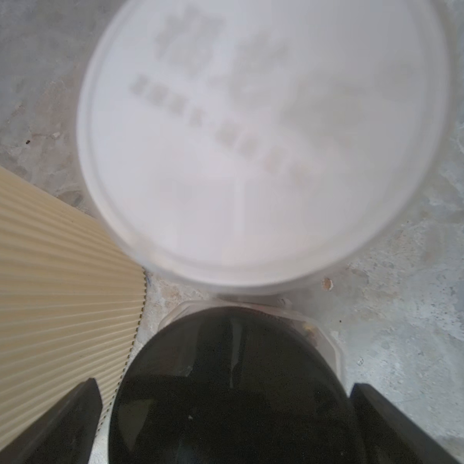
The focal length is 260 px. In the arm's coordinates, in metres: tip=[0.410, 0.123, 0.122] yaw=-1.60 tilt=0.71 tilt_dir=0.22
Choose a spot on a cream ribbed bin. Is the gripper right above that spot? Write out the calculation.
Cream ribbed bin: pixel (41, 335)
Where the gripper would land: (253, 350)
Error right in the image ≈ -0.088 m
Error up in the image ≈ 0.016 m
Image right, in the arm's axes = (cos(yaw), sin(yaw)) = (cos(-1.60), sin(-1.60)) = (-0.029, -1.000)
Image up, in the arm's axes = (-sin(yaw), cos(yaw)) = (1.000, -0.029)
Move = error right * image right + error up * image up = -0.088 * (-0.029, -1.000) + 0.016 * (1.000, -0.029) = (0.019, 0.088) m
Target = tip + move = (0.410, 0.123) + (0.019, 0.088) = (0.429, 0.211) m
Distance to move = sqrt(0.019^2 + 0.088^2) = 0.090 m
Lined up (within 0.02 m)? 0.090 >= 0.02, so no
